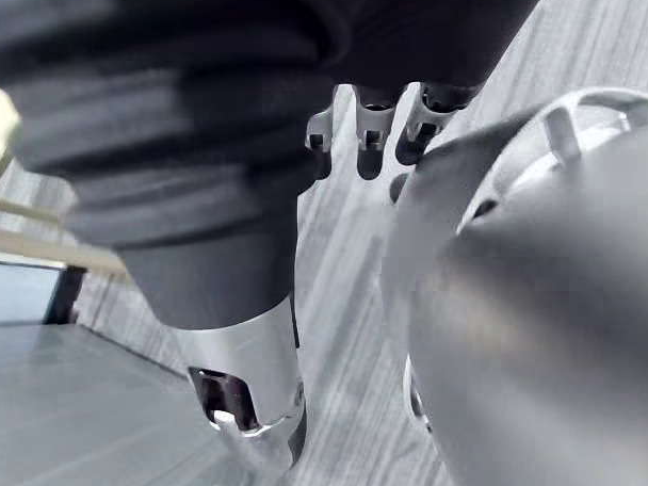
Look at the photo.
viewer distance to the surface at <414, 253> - 4.3 in
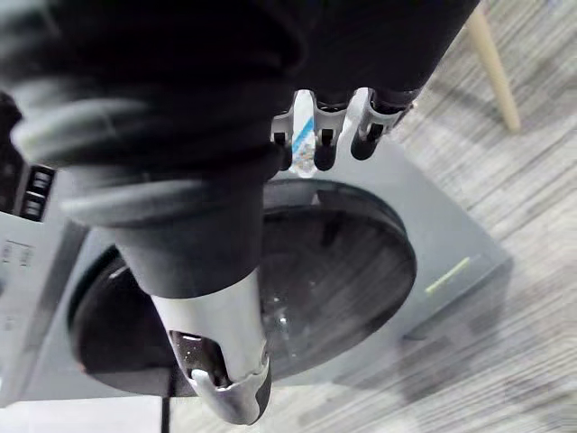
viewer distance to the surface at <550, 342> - 17.7 in
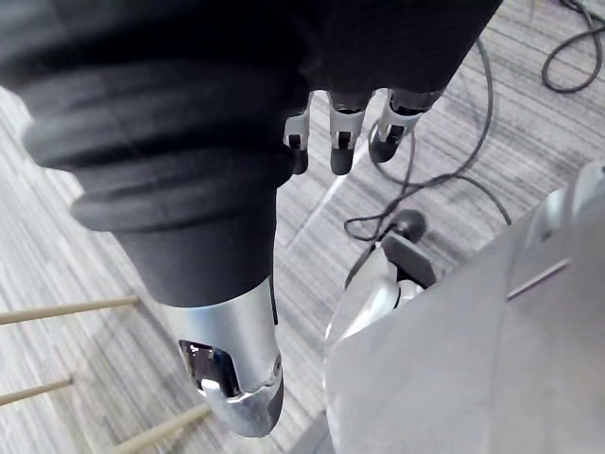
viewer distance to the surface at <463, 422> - 3.5 in
